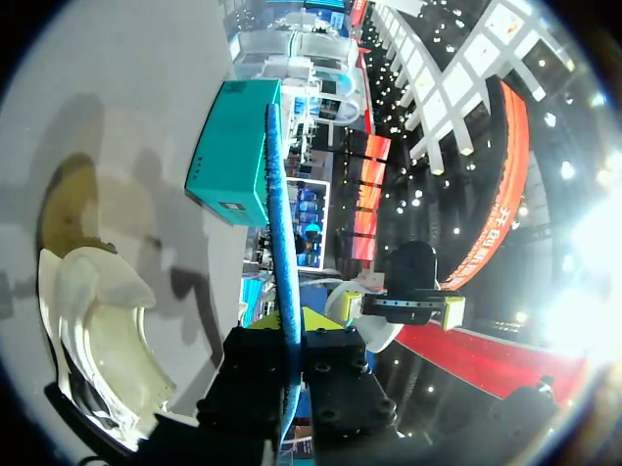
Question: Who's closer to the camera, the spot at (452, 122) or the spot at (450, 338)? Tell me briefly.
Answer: That's the spot at (450, 338).

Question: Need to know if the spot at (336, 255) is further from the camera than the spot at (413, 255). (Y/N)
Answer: Y

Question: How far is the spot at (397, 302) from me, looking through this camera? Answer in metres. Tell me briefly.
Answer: About 0.23 m from the camera.

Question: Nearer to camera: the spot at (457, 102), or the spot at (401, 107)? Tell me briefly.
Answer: The closer one is the spot at (457, 102).

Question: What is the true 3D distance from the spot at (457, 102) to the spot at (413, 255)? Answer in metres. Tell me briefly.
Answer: That's roughly 5.79 m.

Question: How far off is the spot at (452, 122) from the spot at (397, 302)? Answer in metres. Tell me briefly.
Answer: Estimated: 5.65 m.

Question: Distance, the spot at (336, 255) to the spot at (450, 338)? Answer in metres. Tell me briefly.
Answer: About 4.31 m apart.

